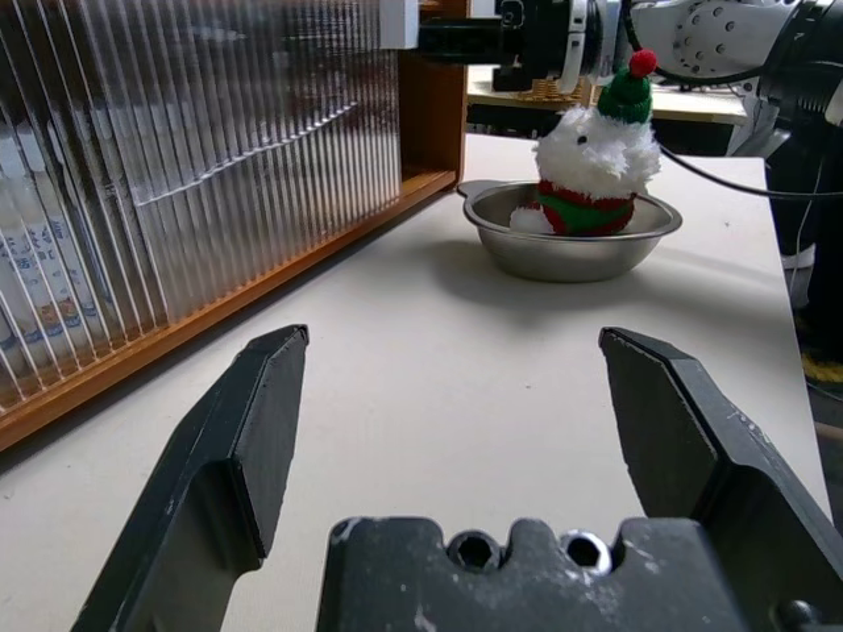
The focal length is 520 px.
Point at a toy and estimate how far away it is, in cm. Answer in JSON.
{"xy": [598, 158], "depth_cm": 29.5}
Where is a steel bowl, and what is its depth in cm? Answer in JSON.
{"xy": [540, 257], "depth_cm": 33.3}
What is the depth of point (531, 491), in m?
0.190
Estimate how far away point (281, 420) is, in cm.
8.6
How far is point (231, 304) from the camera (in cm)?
29.2
